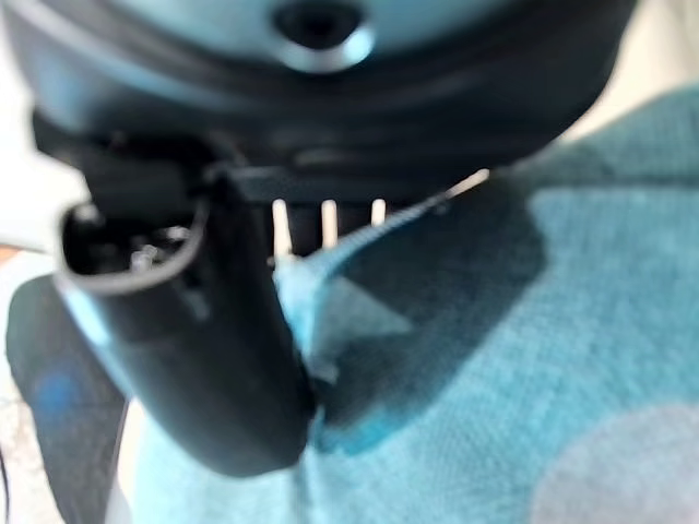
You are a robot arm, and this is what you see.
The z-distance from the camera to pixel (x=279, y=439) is 0.092 m.
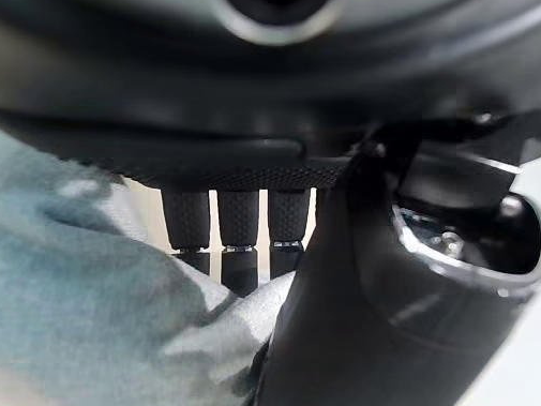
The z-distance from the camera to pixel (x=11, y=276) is 0.105 m.
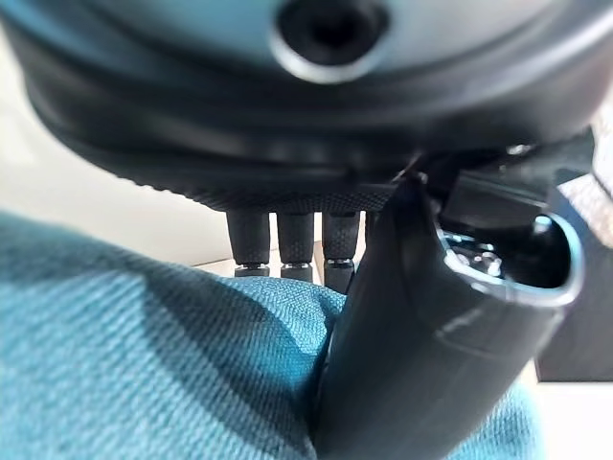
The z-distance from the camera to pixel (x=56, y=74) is 0.047 m.
